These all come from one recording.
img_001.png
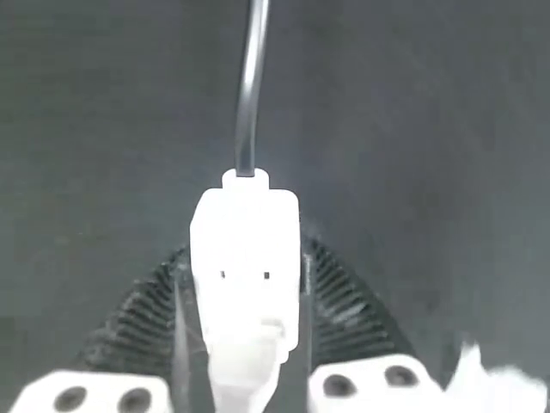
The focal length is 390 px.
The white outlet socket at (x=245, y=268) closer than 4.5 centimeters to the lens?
no
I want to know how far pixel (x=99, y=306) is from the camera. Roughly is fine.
Pixel (x=99, y=306) sits about 18 centimeters away.
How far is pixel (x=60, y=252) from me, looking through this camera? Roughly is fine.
Pixel (x=60, y=252) sits about 17 centimeters away.
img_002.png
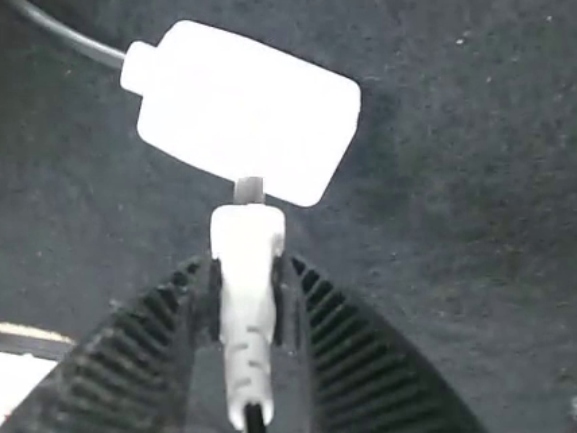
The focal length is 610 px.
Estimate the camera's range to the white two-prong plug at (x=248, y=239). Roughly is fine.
Estimated at 13 centimeters.
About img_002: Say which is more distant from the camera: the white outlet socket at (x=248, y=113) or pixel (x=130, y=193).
That would be pixel (x=130, y=193).
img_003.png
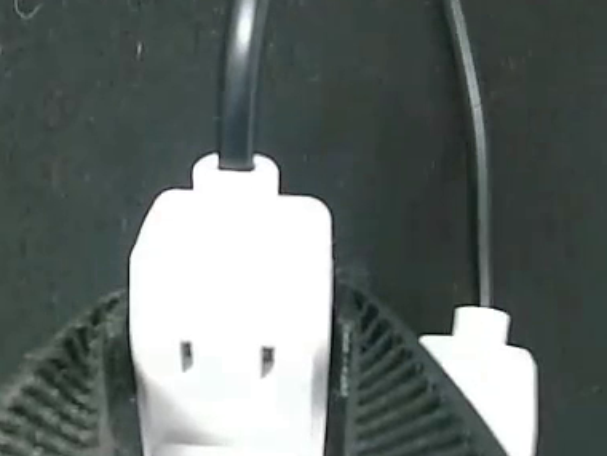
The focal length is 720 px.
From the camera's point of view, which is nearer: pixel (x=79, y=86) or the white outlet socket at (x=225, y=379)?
The white outlet socket at (x=225, y=379) sits closer.
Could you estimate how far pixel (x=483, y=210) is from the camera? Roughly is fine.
I'd say 17 centimeters.
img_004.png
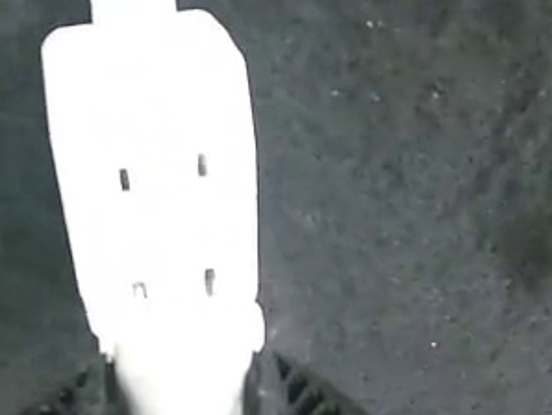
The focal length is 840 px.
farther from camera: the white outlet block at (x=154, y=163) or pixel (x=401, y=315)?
That's pixel (x=401, y=315).
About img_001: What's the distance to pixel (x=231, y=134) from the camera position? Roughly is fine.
About 15 centimeters.
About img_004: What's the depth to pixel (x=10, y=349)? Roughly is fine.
Somewhere near 16 centimeters.
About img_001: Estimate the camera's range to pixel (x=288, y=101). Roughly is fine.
15 centimeters from the camera.
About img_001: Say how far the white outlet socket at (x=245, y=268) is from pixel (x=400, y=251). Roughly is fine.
Best guess: 11 centimeters.
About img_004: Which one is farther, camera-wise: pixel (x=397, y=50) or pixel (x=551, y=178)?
Pixel (x=551, y=178), by depth.
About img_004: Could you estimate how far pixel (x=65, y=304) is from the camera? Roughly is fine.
The depth is 15 centimeters.
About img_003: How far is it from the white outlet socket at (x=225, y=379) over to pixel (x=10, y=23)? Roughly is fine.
Roughly 9 centimeters.
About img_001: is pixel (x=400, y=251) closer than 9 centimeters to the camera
no
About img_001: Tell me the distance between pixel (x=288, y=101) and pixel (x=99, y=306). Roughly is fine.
Somewhere around 13 centimeters.
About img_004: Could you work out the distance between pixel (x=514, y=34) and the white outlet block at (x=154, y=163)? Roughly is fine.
They're about 7 centimeters apart.
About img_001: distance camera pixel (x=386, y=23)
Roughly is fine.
Pixel (x=386, y=23) sits about 14 centimeters away.
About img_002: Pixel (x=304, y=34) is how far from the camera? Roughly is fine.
Depth: 15 centimeters.
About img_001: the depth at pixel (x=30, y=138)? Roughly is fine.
15 centimeters.
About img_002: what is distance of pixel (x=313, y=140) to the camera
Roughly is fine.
It's 15 centimeters away.
